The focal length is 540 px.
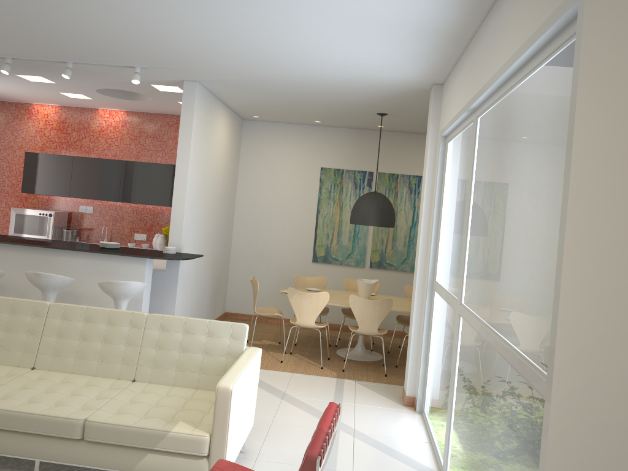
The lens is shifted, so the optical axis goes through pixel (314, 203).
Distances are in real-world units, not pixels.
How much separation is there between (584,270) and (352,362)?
5387 millimetres

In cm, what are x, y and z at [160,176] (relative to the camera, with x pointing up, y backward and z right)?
(42, -846, -238)

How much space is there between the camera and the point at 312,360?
6687mm

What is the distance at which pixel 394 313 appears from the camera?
27.7 feet

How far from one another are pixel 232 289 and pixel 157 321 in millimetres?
4570

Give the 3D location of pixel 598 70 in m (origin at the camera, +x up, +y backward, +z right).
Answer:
(0.42, -1.70, 0.89)

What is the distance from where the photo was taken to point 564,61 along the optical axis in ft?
7.22

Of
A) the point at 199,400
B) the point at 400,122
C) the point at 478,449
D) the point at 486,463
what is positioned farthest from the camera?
the point at 400,122

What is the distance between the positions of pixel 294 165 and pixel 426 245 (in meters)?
3.72

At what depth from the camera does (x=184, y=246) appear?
6.32 m

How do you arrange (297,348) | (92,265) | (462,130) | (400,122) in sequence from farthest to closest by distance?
(400,122), (297,348), (92,265), (462,130)

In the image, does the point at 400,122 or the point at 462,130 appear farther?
the point at 400,122

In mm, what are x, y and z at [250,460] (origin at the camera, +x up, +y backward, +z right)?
(-1842, -3894, -455)

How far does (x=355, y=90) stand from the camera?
5999 mm

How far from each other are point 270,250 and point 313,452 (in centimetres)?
641

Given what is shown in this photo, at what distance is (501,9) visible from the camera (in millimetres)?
3113

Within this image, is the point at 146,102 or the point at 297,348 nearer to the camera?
the point at 297,348

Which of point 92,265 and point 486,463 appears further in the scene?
point 92,265

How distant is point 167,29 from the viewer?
14.6ft

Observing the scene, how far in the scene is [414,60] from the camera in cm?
467

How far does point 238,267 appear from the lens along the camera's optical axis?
28.4 ft

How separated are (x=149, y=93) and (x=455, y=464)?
5.82 meters

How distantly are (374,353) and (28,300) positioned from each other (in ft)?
14.7
